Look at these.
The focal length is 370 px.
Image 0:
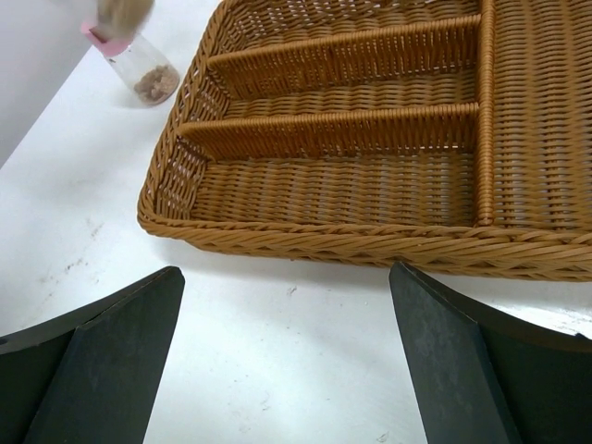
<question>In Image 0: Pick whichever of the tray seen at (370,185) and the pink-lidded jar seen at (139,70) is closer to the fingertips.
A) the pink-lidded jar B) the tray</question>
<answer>B</answer>
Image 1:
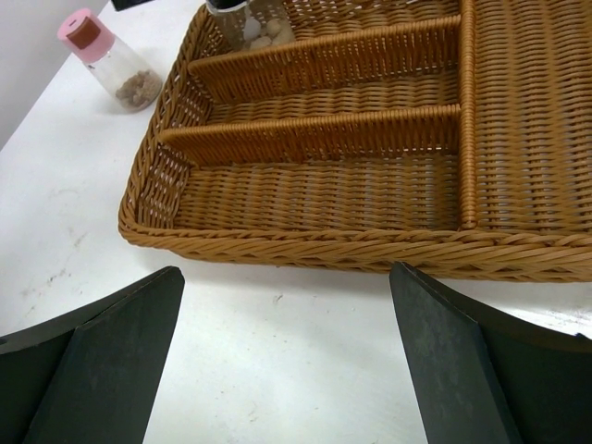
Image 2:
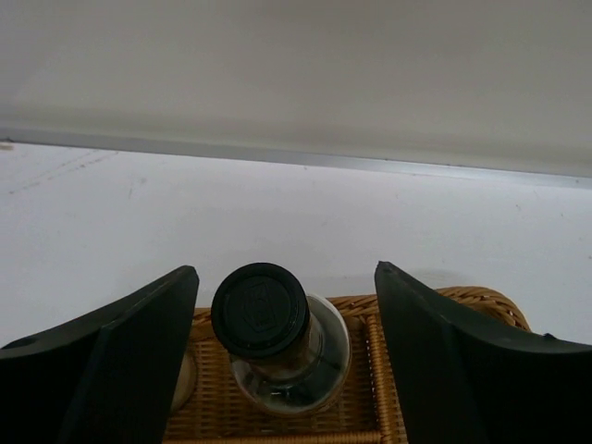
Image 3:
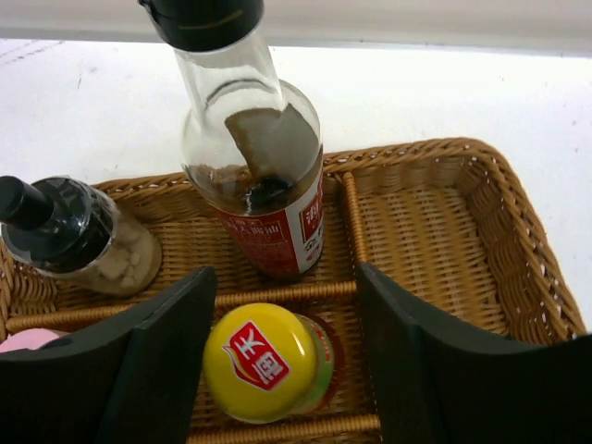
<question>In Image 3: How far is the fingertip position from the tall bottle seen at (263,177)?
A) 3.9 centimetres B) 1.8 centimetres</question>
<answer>A</answer>
